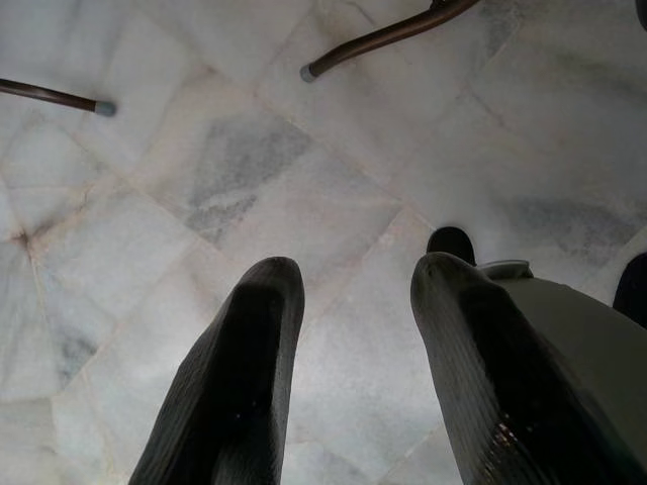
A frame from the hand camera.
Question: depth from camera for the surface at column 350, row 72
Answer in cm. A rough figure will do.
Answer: 65 centimeters or so.

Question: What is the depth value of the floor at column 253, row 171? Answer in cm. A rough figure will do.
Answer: The floor at column 253, row 171 sits about 70 centimeters away.

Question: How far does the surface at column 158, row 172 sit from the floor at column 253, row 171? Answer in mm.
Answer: Just about 187 millimeters.

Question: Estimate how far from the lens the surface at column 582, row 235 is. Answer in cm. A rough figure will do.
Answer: It's about 61 centimeters away.

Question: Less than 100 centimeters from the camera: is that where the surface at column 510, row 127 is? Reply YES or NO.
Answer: YES

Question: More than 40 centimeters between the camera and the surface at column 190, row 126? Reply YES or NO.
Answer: YES

